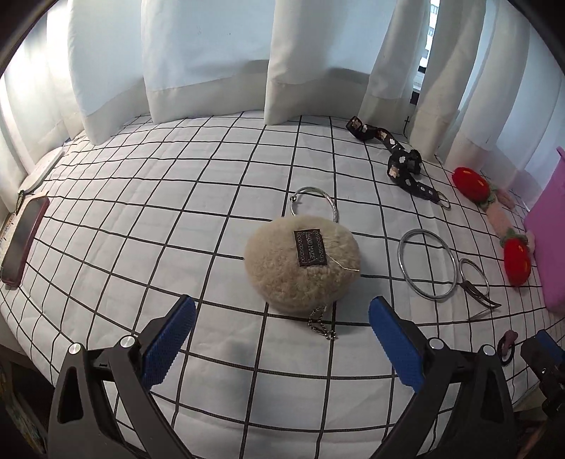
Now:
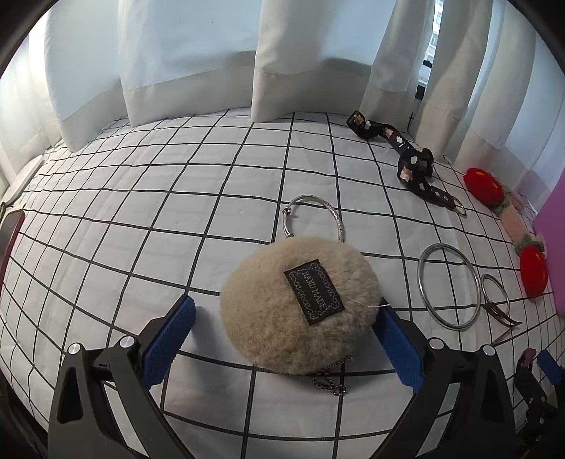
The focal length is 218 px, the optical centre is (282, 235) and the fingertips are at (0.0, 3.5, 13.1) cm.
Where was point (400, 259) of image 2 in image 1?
[383, 239]
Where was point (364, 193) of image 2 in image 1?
[357, 186]
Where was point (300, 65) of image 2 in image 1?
[307, 75]
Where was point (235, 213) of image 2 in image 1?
[252, 198]
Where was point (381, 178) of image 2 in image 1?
[373, 174]
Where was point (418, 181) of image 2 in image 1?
[404, 177]
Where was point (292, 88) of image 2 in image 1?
[300, 94]
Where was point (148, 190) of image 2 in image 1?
[177, 179]
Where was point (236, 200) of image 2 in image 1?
[252, 189]
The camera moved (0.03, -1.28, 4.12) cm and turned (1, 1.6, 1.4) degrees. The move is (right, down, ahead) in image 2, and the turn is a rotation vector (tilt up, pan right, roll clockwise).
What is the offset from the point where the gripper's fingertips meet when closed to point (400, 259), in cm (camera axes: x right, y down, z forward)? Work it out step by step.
In image 1: (383, 239)
Lens distortion: too large to triangulate
Estimated depth: about 13.7 cm
Right of the camera: about 8.3 cm
Down from the camera: about 1.7 cm
Offset = (right, down, depth) - fingertips = (8.3, 1.7, 13.7) - (0.0, 3.5, 13.1) = (8.3, -1.8, 0.6) cm
Would the fingertips close on that exact spot? no
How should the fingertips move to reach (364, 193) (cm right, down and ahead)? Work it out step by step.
In image 1: (357, 186)
Lens distortion: small
Without the rotation = (357, 186) rotated by (-1, -1.6, -1.4) degrees = (349, 189)
Shift in x = 349 - 364 = -15 px
Pixels from centre = 349 - 282 = 67 px
Depth = (focal length * move right - pixels from centre * move ahead) / shift = (218 * 0.03 - 67 * 4.12) / (-15) = (6.54 - 276.04) / (-15) = -269.5 / (-15) = 18.0 cm
Right of the camera: about 7.2 cm
Down from the camera: about -3.7 cm
Offset = (right, down, depth) - fingertips = (7.2, -3.7, 18.0) - (0.0, 3.5, 13.1) = (7.2, -7.2, 4.9) cm
Would the fingertips close on that exact spot? no
